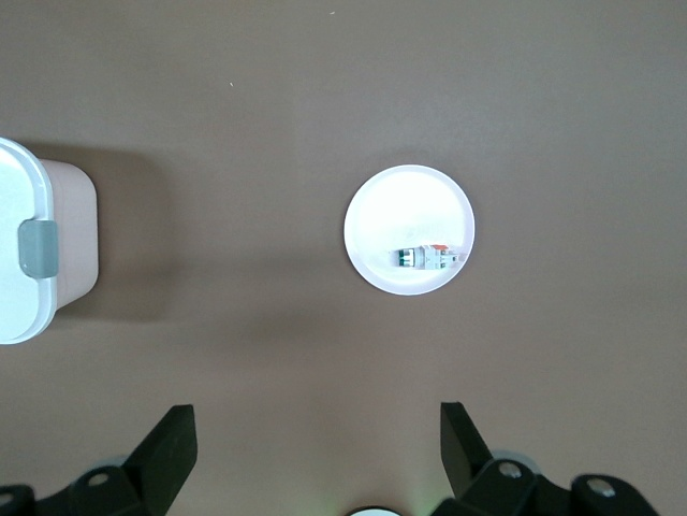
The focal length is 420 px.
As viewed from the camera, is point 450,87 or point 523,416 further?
point 523,416

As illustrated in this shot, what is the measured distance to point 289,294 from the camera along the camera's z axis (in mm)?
622

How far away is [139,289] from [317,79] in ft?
1.327

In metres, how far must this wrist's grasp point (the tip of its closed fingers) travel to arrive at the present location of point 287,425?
0.541

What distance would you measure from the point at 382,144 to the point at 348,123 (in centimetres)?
5.6

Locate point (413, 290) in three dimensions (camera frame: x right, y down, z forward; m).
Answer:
(0.098, 0.045, 0.603)

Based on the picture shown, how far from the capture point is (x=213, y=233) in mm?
608

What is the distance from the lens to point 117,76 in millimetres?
573

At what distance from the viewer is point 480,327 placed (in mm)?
626

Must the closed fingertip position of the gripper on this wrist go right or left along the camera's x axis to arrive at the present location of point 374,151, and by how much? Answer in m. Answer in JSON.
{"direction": "right", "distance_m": 0.050}

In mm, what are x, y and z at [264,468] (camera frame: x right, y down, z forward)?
(-133, 339, 673)

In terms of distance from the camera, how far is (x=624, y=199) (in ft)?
1.937

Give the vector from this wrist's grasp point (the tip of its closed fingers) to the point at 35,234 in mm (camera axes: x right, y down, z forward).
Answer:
(-332, -87, 291)

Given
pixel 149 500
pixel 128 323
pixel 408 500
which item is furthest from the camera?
pixel 408 500

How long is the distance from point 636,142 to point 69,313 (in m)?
0.869

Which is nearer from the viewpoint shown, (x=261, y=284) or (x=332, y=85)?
(x=332, y=85)

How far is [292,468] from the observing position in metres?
0.671

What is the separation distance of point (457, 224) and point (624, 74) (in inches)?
11.82

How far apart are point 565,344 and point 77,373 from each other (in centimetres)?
75.9

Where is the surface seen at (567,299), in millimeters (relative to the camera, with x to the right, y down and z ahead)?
(330, 59, 616)

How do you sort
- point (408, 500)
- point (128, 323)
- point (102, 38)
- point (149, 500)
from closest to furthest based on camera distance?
1. point (149, 500)
2. point (102, 38)
3. point (128, 323)
4. point (408, 500)

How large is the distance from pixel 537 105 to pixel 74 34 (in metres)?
0.644

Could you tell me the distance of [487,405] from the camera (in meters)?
0.647

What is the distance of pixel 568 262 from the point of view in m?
0.607

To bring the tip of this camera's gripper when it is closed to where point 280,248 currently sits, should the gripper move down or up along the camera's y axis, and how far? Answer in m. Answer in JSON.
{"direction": "up", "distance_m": 0.076}

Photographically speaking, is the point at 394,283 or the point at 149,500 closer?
the point at 149,500

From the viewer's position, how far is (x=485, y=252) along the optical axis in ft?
1.989
